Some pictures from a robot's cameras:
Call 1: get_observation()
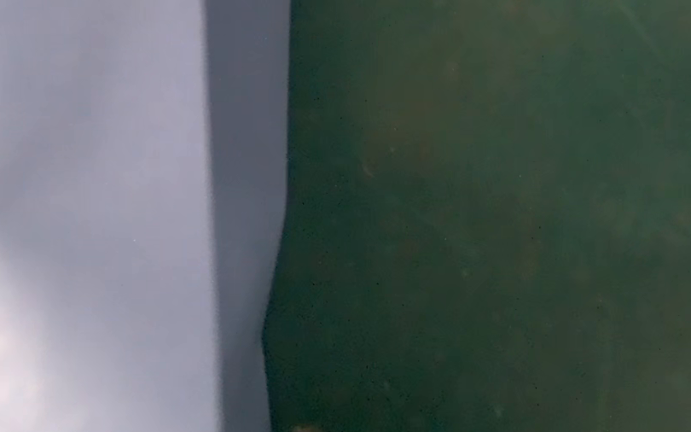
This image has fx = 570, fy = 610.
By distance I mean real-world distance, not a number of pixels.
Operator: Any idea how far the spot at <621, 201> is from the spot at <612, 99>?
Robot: 1.6 cm
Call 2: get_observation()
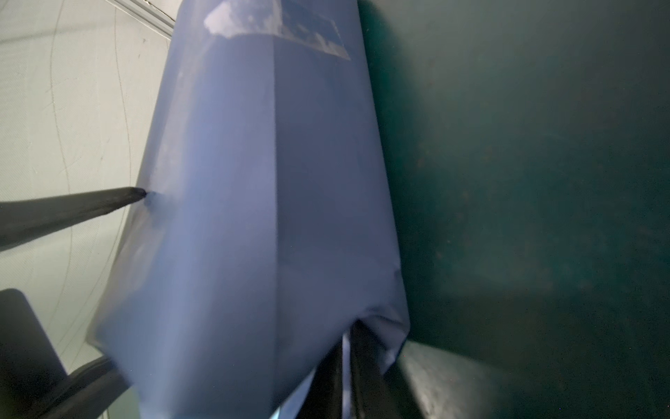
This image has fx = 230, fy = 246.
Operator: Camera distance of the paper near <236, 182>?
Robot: 6.5 cm
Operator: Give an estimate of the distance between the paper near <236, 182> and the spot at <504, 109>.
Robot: 9.4 cm
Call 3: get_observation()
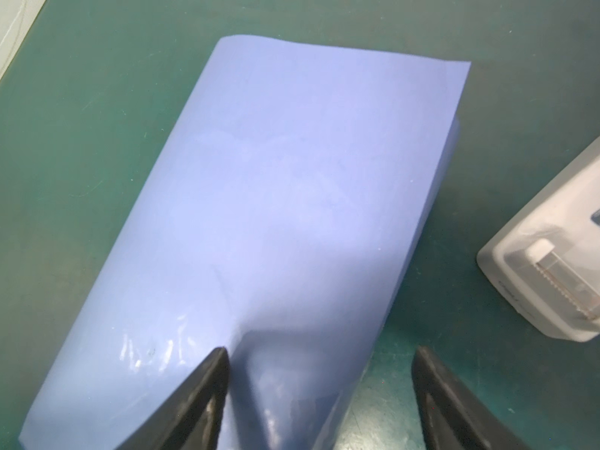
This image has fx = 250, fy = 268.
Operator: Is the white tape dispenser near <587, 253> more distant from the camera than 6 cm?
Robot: yes
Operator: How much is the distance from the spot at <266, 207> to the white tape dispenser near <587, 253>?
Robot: 13.4 cm
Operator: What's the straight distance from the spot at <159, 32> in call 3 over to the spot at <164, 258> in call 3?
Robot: 31.1 cm
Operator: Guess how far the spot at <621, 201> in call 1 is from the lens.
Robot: 10.4 cm
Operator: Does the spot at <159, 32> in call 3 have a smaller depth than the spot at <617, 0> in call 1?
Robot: no
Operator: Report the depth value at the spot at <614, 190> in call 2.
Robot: 6.2 cm
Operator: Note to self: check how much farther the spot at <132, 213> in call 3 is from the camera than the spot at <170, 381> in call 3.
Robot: 3.1 cm
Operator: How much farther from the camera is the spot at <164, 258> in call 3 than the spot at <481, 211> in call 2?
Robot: 4.3 cm
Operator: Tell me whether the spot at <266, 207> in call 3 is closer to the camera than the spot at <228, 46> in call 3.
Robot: yes
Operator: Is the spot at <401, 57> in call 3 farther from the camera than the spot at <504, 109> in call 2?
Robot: yes
